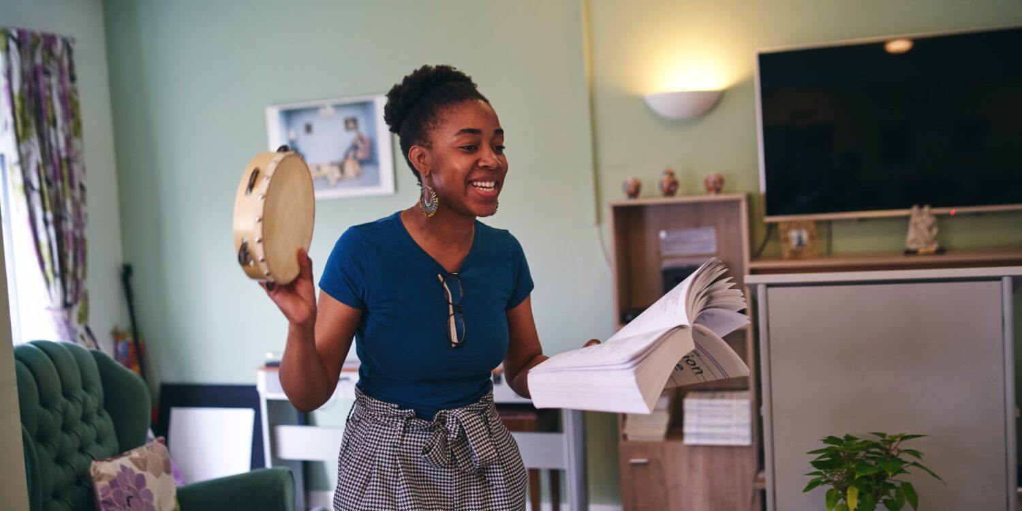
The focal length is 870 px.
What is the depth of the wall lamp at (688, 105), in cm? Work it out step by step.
Edges: (644, 101), (721, 97)
True span ≈ 31.2 cm
Apparent span = √((721 − 644)² + (101 − 97)²) = 77 px
Depth = focal length × true span / apparent span = 870 × 31.2 / 77 = 352.5 cm
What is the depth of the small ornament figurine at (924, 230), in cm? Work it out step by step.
Edges: (922, 206), (922, 254)
True span ≈ 18.1 cm
Apparent span = 254 − 206 = 48 px
Depth = focal length × true span / apparent span = 870 × 18.1 / 48 = 328.1 cm
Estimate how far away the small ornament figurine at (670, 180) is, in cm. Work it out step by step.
Edges: (669, 167), (669, 197)
True span ≈ 11.9 cm
Apparent span = 197 − 167 = 30 px
Depth = focal length × true span / apparent span = 870 × 11.9 / 30 = 345.1 cm
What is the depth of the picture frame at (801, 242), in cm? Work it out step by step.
Edges: (779, 239), (818, 239)
True span ≈ 15.3 cm
Apparent span = 818 − 779 = 39 px
Depth = focal length × true span / apparent span = 870 × 15.3 / 39 = 341.3 cm
